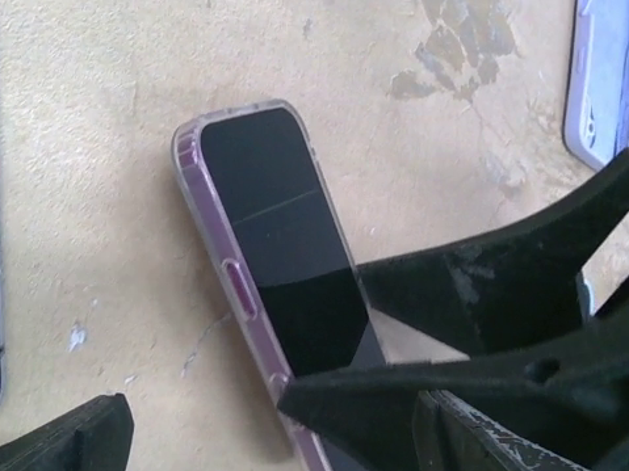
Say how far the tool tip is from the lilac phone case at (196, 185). Approx. 73 millimetres
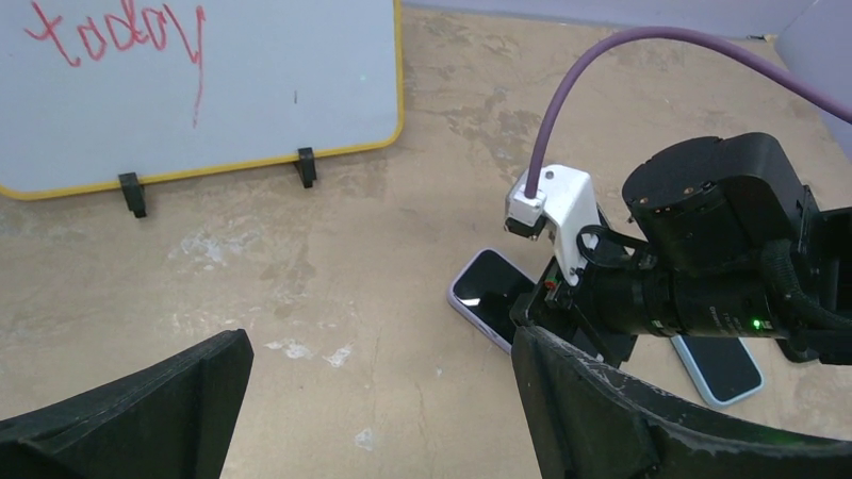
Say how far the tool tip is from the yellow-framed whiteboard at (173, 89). Approx. 326 millimetres
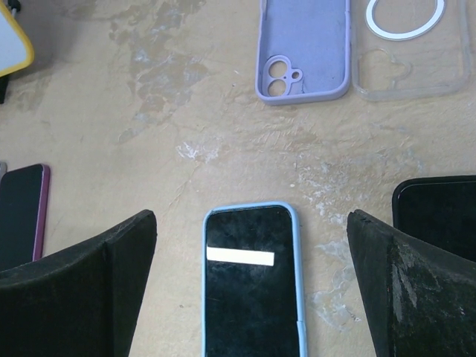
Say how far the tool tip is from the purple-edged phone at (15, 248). Approx. 307 millimetres
